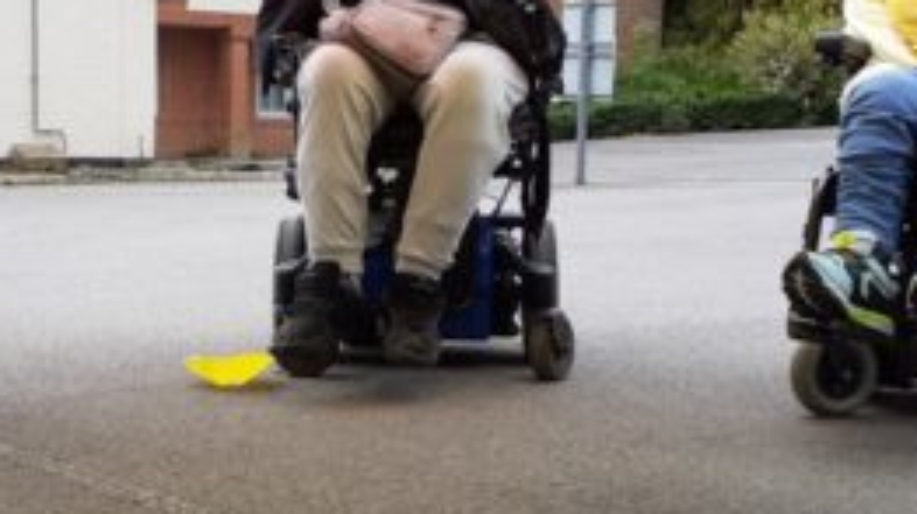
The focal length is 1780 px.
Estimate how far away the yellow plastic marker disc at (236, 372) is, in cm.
581.2
